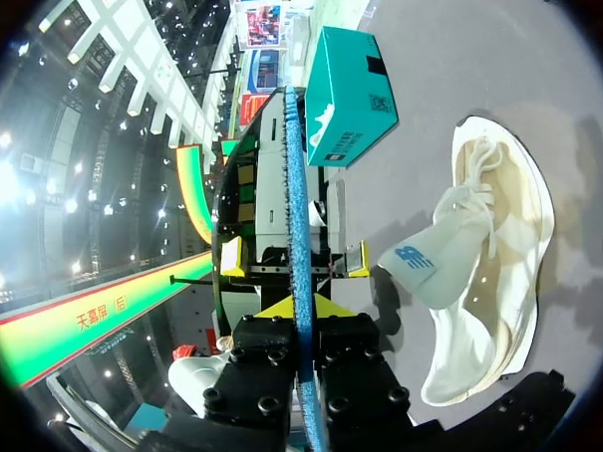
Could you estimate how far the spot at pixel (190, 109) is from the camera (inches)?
Estimated at 250.2 inches.
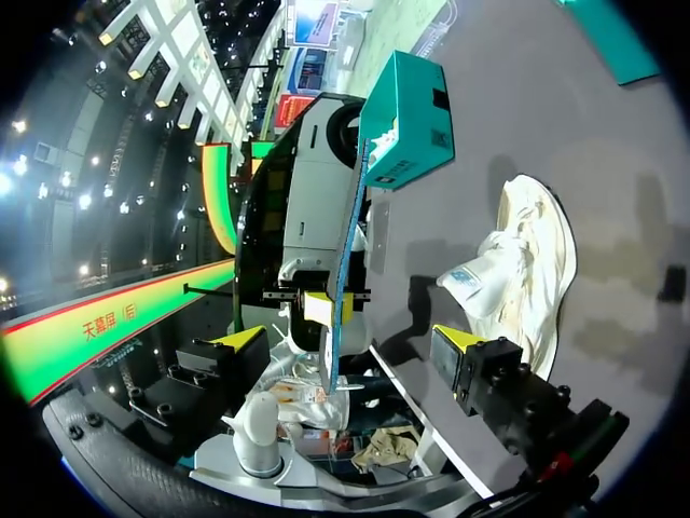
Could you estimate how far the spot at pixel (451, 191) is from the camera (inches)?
Estimated at 17.9 inches.
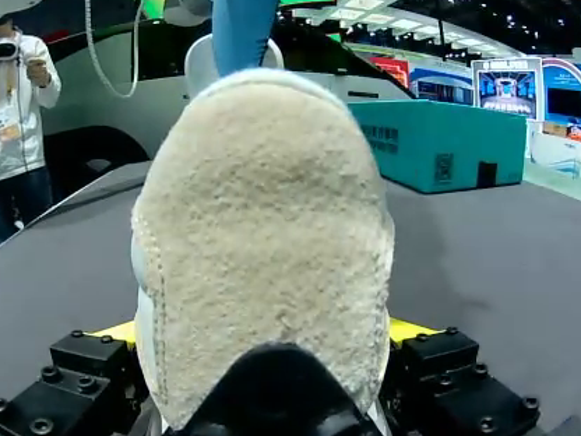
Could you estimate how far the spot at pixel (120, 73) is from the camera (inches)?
Estimated at 82.8 inches.
